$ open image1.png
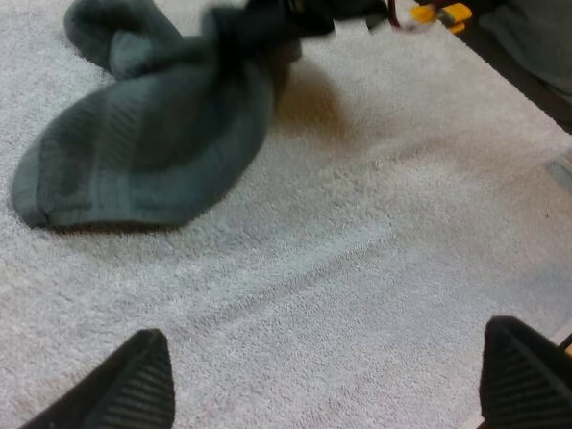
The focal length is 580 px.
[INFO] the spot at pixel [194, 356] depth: 336 mm
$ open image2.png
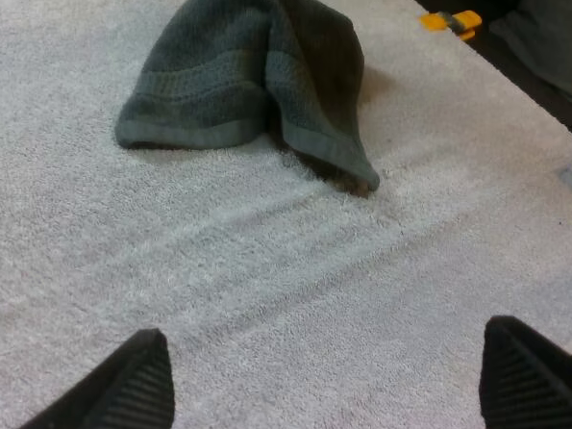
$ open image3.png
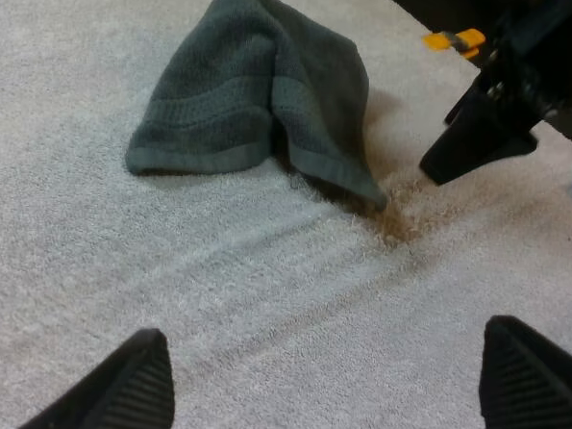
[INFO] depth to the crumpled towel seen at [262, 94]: 474 mm
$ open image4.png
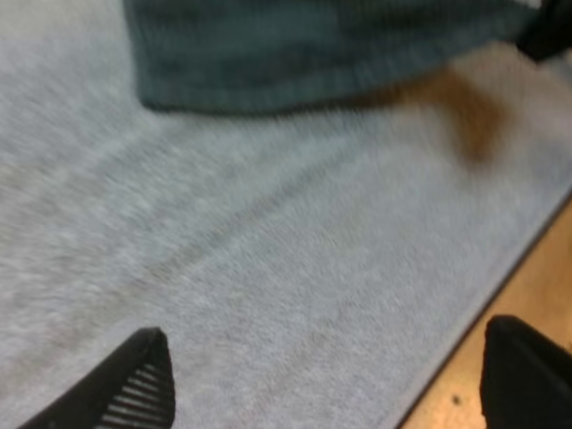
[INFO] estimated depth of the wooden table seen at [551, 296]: 390 mm
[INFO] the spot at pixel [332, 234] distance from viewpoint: 354 mm
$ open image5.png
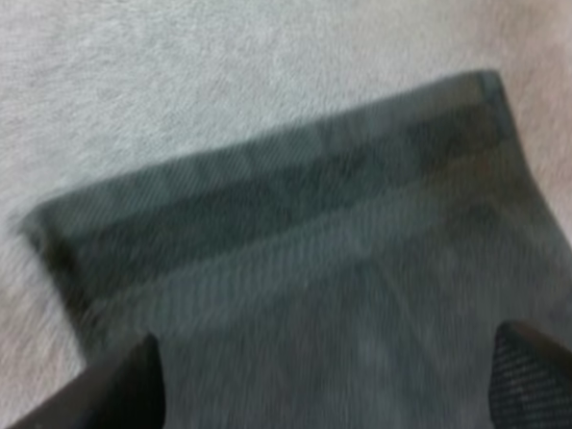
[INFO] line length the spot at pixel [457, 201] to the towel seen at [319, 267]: 98 mm
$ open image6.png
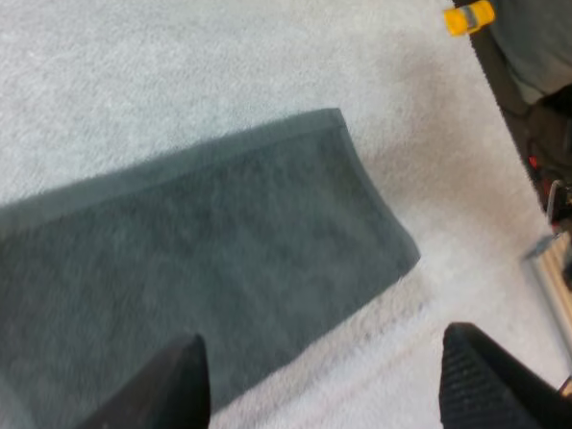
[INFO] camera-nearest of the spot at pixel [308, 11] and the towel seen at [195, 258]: the towel seen at [195, 258]
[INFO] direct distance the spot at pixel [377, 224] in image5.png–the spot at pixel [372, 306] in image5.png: 42 mm
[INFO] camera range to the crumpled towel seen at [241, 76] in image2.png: 457 mm
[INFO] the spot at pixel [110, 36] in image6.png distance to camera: 340 mm
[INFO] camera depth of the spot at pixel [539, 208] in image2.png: 535 mm
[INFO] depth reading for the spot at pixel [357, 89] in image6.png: 473 mm
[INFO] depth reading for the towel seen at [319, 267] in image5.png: 277 mm
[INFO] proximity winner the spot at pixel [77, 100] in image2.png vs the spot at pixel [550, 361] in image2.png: the spot at pixel [550, 361] in image2.png
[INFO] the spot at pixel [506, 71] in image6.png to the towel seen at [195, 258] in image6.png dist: 1020 mm
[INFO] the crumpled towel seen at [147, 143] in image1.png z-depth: 392 mm
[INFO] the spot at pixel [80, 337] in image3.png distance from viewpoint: 340 mm
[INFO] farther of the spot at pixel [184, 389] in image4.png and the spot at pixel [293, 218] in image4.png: the spot at pixel [293, 218] in image4.png
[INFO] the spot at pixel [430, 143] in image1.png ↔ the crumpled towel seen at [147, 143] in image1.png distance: 276 mm
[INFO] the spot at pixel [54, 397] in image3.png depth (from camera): 314 mm
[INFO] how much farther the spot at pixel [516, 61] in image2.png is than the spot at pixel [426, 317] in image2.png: 869 mm
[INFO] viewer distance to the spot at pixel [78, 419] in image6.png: 278 mm
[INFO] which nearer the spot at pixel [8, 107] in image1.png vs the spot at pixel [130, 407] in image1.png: the spot at pixel [130, 407] in image1.png
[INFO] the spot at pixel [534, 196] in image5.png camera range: 352 mm
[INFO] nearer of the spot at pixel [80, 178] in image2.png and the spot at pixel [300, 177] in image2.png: the spot at pixel [80, 178] in image2.png
